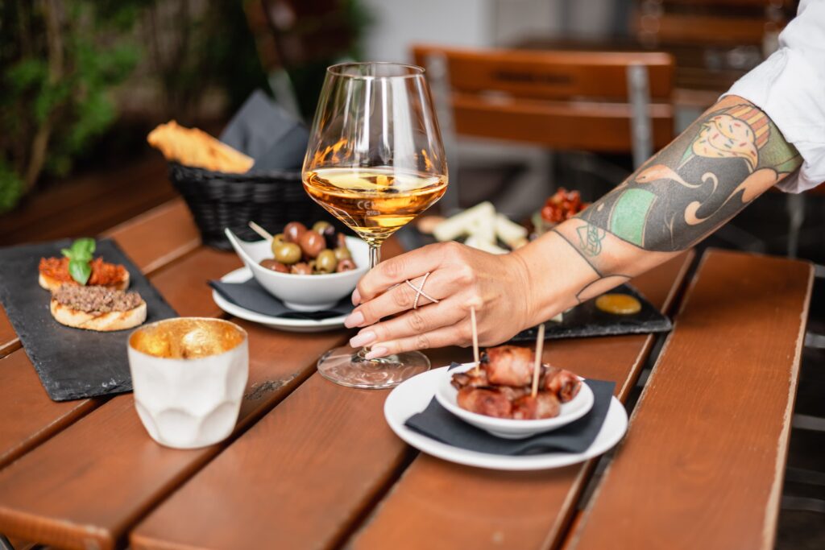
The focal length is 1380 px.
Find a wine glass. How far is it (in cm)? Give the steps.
Position in the image: (374, 179)
Endpoints: (371, 386), (376, 63)
Size in pixels = √((376 − 371)² + (386 − 63)²) = 323 px
Actual size ≈ 22.2 cm
Depth = focal length × actual size / size in pixels = 1380 × 22.2 / 323 = 94.8 cm
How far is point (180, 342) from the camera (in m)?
0.89
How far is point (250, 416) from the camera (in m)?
0.93
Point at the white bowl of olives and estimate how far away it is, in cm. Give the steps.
Position in the image: (305, 265)
Endpoints: (238, 254), (366, 270)
Size in pixels = √((366 − 238)² + (270 − 254)²) = 129 px
Actual size ≈ 10.1 cm
Depth = focal length × actual size / size in pixels = 1380 × 10.1 / 129 = 108.0 cm
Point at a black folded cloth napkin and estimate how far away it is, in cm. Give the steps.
Position in the image: (532, 444)
Endpoints: (407, 426), (603, 423)
Size in pixels = √((603 − 407)² + (426 − 423)²) = 196 px
Actual size ≈ 12.3 cm
Depth = focal length × actual size / size in pixels = 1380 × 12.3 / 196 = 86.6 cm
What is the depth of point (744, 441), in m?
0.90
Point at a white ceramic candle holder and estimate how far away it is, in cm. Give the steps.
Position in the image: (188, 378)
Endpoints: (184, 448), (193, 317)
Size in pixels = √((193 − 184)² + (448 − 317)²) = 131 px
Actual size ≈ 8.1 cm
Depth = focal length × actual size / size in pixels = 1380 × 8.1 / 131 = 85.3 cm
